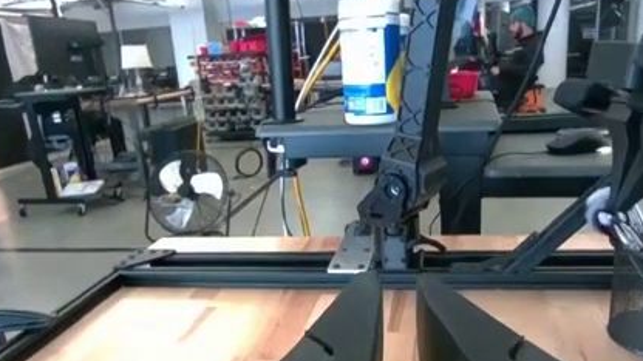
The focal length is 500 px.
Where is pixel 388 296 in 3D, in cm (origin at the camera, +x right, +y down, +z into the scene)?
(7.9, 13.7, 57.5)

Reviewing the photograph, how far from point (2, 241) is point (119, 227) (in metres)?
0.79

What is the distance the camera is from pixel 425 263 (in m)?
0.62

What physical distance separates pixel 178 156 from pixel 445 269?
3.06 m

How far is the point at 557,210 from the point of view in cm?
85.1

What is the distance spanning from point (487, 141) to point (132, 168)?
4.17 m

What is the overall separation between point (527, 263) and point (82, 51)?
4.32 metres

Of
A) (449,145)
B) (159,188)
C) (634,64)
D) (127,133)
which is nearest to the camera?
(634,64)

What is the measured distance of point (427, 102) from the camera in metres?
0.53

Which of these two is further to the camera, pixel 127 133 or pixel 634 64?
pixel 127 133

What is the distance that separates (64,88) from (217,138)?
5.149 feet

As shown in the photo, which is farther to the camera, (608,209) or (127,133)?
(127,133)

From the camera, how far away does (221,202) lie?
10.419ft

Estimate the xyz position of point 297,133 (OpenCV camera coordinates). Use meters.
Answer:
(-0.044, -0.088, 0.961)

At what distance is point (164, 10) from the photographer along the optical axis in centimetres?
531.9

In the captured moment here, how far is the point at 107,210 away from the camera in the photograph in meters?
4.07

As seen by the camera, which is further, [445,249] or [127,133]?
[127,133]

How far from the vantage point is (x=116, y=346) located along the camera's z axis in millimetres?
528

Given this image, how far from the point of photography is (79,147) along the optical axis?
4.20m

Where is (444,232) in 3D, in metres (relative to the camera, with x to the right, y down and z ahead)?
(0.230, 0.097, 0.917)

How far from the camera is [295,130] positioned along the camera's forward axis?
3.169 ft

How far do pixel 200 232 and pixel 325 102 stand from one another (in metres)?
2.15

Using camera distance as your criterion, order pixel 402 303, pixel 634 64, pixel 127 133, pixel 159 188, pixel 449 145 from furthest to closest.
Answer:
pixel 127 133, pixel 159 188, pixel 449 145, pixel 402 303, pixel 634 64
